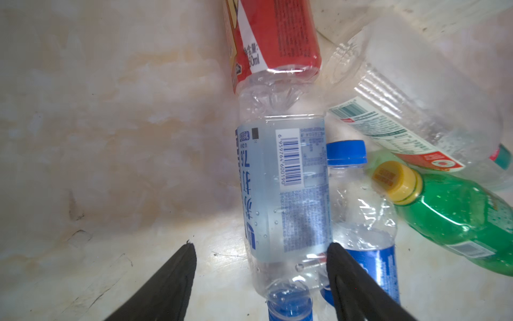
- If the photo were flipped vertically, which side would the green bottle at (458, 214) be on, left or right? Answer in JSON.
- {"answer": "right"}
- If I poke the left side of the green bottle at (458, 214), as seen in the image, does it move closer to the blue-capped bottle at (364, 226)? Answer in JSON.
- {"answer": "no"}
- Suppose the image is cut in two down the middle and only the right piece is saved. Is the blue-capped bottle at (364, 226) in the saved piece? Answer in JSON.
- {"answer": "yes"}
